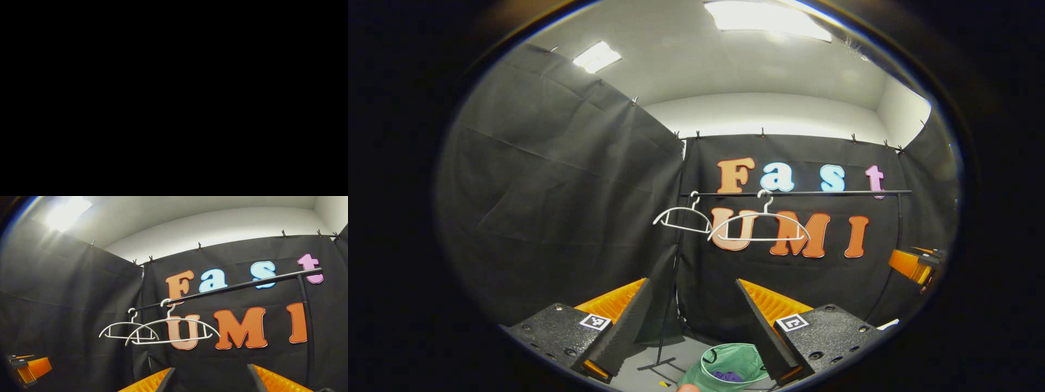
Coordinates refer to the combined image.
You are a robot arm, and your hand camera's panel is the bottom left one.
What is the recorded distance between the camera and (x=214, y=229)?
2.199m

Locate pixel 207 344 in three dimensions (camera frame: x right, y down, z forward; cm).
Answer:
(24.6, 44.0, 104.0)

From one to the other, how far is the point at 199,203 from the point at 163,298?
6.673ft

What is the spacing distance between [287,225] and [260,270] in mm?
1564

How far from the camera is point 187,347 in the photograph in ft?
3.723

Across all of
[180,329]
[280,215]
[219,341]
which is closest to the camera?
[219,341]

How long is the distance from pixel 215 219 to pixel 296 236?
65.85 inches

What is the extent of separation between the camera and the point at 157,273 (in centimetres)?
165.6

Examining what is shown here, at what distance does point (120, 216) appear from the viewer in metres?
2.279

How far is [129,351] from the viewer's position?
1.287 m

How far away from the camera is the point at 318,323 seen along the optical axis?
606 millimetres

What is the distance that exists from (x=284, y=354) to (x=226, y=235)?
204.1 centimetres

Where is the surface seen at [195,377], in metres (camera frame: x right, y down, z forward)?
(0.132, 0.767, 1.010)

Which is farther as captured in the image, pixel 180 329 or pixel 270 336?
pixel 180 329

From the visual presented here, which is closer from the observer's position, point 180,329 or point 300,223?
point 180,329

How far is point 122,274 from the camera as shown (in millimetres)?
1591

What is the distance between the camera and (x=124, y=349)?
1264 mm
